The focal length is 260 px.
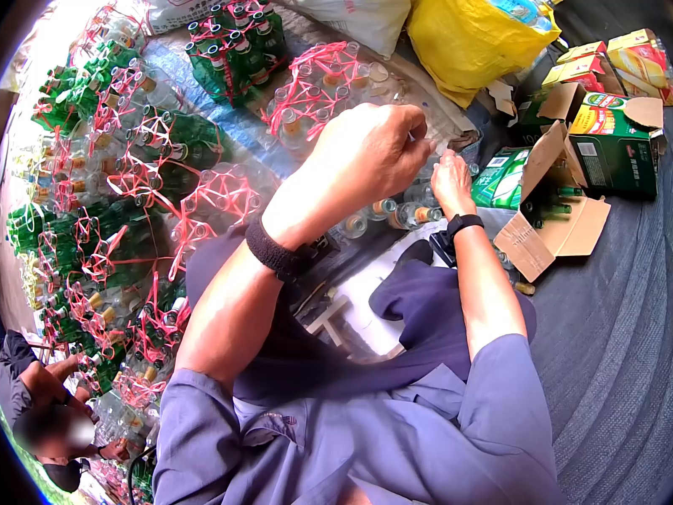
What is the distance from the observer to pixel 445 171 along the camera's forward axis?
0.408 m

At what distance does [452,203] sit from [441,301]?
17.0 centimetres

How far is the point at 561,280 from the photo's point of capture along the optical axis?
1.710 ft

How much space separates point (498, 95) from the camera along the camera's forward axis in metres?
0.643

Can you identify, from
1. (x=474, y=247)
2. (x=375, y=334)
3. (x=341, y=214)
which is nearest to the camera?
(x=341, y=214)

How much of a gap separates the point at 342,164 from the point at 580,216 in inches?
31.57

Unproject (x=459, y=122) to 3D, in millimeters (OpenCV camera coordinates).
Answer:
(377, -408, 670)

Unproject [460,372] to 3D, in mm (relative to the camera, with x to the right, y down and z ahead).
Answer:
(182, 181, 327)

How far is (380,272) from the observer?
0.747 metres

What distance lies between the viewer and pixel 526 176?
41.6 cm

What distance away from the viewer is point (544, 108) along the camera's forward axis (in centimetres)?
51.9

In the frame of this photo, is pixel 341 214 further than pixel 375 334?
No

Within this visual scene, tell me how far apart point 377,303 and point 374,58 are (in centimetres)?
74.8

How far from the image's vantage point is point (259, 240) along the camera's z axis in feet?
0.622

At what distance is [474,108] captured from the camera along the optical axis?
671 mm

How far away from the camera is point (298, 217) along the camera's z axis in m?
0.183

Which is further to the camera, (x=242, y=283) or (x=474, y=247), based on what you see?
(x=474, y=247)

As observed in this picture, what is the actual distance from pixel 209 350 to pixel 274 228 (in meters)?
0.132

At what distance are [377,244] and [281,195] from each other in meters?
0.563

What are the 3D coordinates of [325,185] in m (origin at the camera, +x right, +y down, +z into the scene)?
(-0.008, -0.047, 0.178)

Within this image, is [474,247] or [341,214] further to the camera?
[474,247]

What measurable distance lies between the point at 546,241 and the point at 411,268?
1.326 feet

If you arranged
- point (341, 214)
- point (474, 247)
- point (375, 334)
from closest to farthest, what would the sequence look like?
point (341, 214) < point (474, 247) < point (375, 334)
